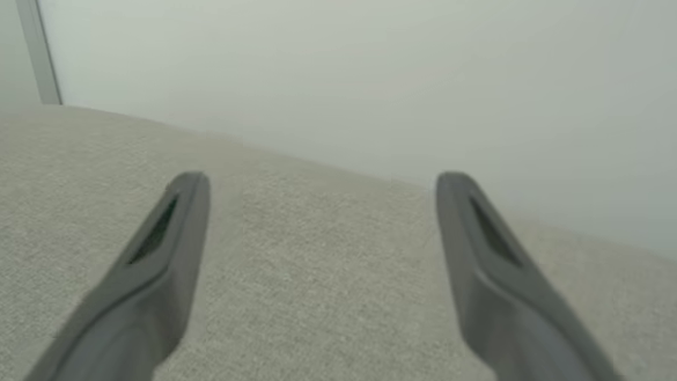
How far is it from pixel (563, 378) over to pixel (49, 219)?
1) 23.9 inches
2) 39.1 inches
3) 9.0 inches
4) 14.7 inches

4

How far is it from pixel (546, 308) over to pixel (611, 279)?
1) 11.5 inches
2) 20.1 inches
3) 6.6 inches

1

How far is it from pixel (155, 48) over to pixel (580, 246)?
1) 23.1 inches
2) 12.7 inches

1

